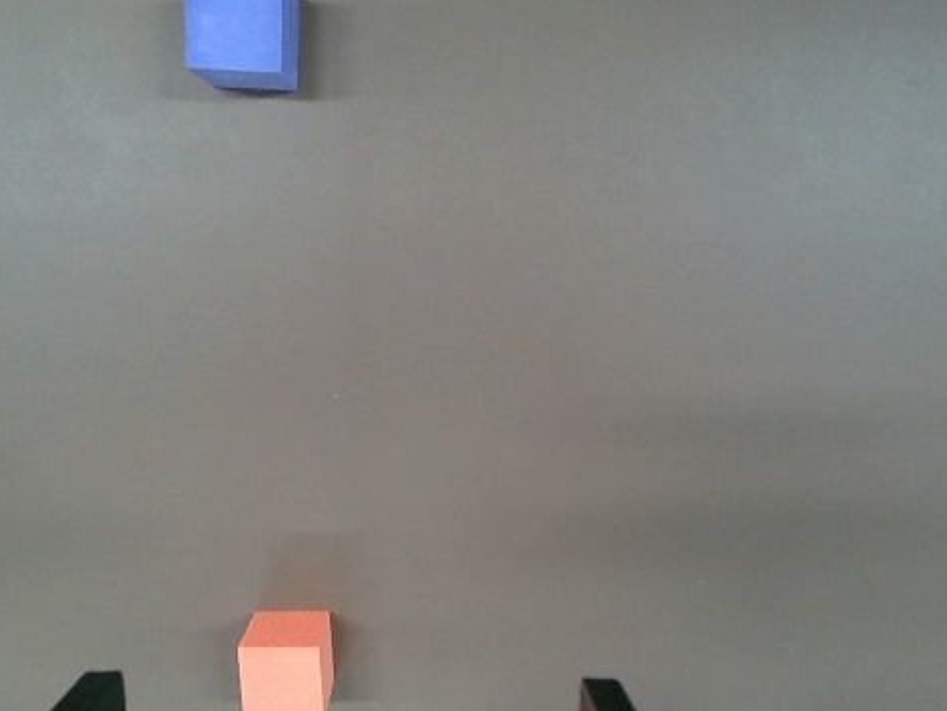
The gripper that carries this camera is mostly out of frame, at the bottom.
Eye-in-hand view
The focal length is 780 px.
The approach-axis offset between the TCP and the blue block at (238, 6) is 335 millimeters.
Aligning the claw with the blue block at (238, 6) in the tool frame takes 90 millimeters left and 267 millimeters up.
